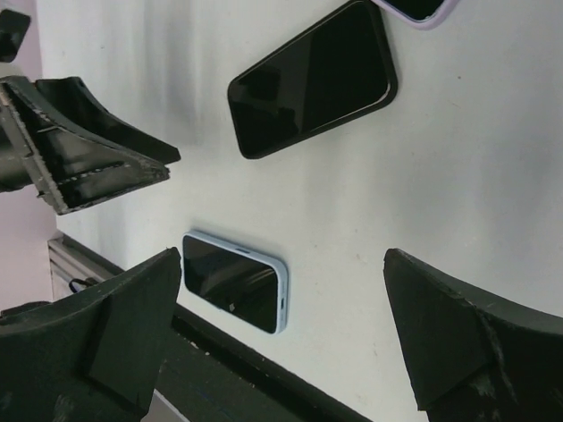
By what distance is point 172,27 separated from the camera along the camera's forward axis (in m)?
0.382

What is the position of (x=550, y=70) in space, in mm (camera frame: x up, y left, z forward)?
(73, -140, 179)

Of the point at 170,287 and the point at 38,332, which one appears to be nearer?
the point at 38,332

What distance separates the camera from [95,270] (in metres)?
0.613

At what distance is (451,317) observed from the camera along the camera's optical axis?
8.8cm

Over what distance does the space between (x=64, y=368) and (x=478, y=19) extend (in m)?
0.246

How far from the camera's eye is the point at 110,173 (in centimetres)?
27.4

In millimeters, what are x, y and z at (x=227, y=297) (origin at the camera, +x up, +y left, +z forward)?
(-90, 56, 363)

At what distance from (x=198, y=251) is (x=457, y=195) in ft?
0.878

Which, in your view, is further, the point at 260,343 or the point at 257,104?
the point at 260,343

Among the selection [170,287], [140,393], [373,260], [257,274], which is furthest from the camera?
[257,274]

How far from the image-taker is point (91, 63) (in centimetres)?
52.0

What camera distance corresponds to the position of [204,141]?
14.64 inches

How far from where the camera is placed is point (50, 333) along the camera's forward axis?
0.219 ft

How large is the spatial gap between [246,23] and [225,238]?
0.677 feet

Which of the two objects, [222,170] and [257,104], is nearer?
[257,104]

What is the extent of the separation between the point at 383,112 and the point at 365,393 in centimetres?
22.2

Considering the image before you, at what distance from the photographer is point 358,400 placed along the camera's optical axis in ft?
0.941

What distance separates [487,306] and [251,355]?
334mm

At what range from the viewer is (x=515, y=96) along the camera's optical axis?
0.624 feet

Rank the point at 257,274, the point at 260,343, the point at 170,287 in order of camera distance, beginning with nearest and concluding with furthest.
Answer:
the point at 170,287 < the point at 257,274 < the point at 260,343

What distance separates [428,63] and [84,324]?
228 millimetres

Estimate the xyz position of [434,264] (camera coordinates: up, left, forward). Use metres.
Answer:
(-0.036, -0.103, 0.231)
